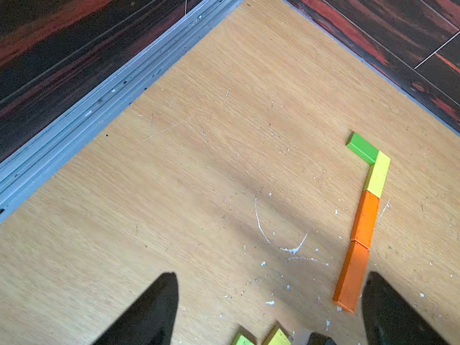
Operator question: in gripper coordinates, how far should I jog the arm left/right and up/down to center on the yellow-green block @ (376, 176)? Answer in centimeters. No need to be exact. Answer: 21 centimeters to the right, 16 centimeters down
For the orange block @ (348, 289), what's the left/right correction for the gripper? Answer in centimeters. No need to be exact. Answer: 12 centimeters to the right
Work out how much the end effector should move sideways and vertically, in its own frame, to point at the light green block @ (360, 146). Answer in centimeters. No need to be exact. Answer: 18 centimeters to the right, 12 centimeters down
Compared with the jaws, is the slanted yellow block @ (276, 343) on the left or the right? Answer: right
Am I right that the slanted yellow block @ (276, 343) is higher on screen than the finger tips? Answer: no
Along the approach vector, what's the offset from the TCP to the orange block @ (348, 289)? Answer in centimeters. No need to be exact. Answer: 16 centimeters
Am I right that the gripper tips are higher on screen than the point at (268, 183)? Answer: no
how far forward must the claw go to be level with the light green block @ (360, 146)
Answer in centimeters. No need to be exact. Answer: 35 centimeters
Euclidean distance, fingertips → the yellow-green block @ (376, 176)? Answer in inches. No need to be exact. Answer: 16 inches
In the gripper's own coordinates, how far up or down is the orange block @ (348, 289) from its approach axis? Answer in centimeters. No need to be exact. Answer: 24 centimeters down
